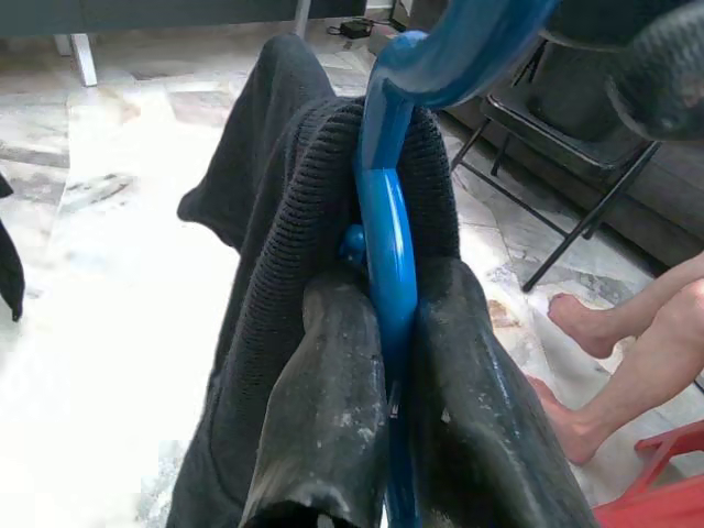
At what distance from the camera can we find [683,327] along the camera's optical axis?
0.696 meters

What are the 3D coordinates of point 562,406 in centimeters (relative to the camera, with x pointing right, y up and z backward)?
(44.3, -29.3, -91.8)

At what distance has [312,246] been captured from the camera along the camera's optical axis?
9.6cm

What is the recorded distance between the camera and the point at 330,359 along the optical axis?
6.2 centimetres

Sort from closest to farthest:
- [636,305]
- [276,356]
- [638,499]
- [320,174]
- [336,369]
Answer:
[336,369] → [320,174] → [276,356] → [638,499] → [636,305]

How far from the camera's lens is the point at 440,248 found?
3.91 inches

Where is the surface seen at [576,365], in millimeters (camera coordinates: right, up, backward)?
(552, -242, -1071)

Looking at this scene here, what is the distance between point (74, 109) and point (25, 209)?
1.467 feet

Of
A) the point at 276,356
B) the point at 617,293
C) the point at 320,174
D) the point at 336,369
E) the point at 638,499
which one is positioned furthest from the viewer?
the point at 617,293

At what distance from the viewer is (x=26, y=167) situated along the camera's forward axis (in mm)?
1116

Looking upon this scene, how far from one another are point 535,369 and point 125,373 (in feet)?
2.908

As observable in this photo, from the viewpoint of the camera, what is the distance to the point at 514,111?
3.529ft

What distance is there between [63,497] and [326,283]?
32.46 inches

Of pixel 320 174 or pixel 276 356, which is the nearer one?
pixel 320 174

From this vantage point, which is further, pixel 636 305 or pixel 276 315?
pixel 636 305

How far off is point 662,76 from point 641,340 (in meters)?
0.859

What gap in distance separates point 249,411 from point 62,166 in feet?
4.234

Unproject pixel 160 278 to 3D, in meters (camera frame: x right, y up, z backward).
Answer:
(-0.424, -0.027, -0.973)

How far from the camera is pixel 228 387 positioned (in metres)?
0.124

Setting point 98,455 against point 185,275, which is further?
point 185,275

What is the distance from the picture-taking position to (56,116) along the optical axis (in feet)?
4.188

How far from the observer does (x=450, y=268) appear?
87mm

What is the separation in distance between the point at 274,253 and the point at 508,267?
124.2 centimetres
